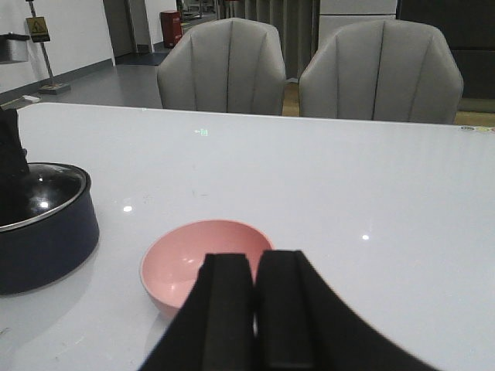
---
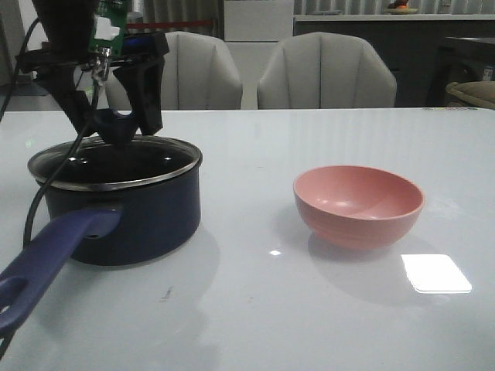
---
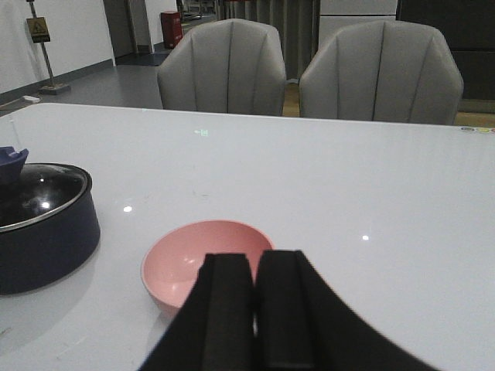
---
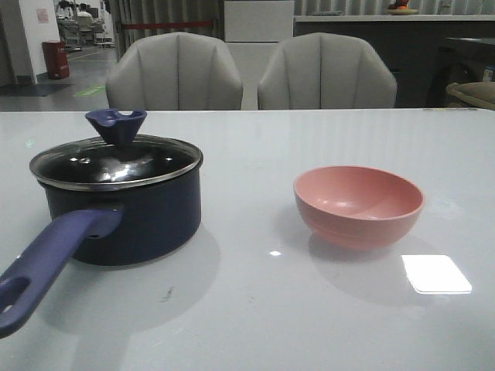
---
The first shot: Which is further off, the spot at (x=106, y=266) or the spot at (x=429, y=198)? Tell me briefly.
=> That would be the spot at (x=429, y=198).
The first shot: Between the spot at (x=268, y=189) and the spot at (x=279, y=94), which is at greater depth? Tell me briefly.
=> Probably the spot at (x=279, y=94).
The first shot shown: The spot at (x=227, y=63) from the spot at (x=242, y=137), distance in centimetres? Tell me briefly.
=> Approximately 69.4 centimetres.
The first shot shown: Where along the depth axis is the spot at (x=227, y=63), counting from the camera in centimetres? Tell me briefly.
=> Estimated at 142.6 centimetres.
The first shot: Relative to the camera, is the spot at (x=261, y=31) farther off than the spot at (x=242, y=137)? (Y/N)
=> Y
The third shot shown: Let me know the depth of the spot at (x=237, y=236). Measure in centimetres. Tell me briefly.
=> Roughly 43.2 centimetres from the viewpoint.
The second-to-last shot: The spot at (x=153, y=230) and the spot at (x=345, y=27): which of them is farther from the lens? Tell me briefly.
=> The spot at (x=345, y=27) is the more distant one.
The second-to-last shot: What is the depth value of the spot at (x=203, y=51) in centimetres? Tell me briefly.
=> I'd say 141.8 centimetres.
